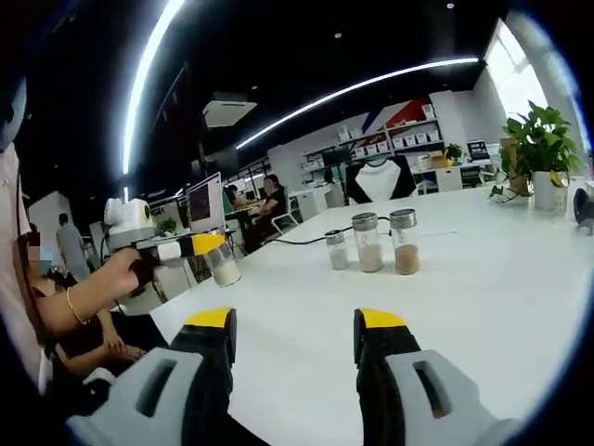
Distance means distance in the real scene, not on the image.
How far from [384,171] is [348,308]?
1099 mm

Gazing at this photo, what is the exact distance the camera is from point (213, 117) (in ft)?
9.30

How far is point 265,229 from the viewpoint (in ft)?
7.58

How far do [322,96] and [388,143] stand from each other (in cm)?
208.0

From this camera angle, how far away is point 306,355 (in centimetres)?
22.6

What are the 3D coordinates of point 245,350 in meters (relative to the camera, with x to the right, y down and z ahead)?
(-0.077, 0.205, 0.258)

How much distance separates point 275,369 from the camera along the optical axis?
0.694 feet

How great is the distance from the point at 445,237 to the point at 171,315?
76.3cm

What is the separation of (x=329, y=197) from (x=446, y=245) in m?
3.73

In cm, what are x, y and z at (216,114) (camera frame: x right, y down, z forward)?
(-130.8, -182.7, 277.8)

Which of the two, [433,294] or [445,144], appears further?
[445,144]

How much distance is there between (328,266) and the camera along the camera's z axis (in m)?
0.49

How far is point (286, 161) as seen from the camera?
19.474 feet

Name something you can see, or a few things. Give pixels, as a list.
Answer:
- white table (484,279)

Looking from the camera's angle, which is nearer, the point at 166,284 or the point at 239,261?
the point at 239,261

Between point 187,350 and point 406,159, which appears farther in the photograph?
point 406,159

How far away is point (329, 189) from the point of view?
4.04 metres

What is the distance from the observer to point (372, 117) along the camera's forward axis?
14.678ft
